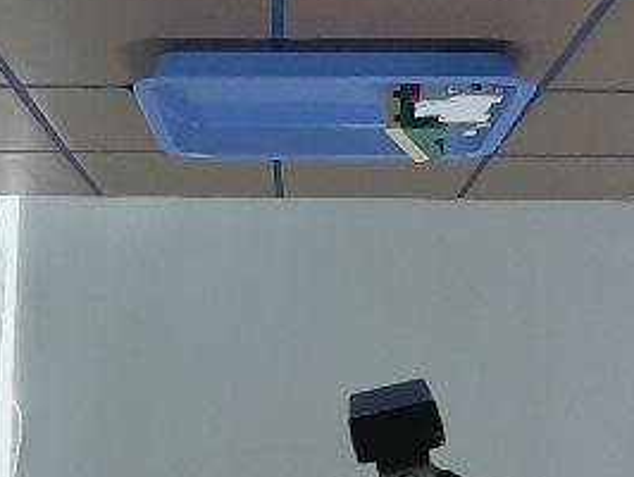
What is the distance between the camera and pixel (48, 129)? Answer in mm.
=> 1159 mm
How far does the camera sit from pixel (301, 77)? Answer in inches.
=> 36.3 in
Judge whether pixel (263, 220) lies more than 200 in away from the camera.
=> no
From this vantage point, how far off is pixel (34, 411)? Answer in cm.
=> 242.8 cm
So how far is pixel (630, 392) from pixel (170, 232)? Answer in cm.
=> 106.6 cm
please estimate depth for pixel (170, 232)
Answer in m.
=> 2.480 m
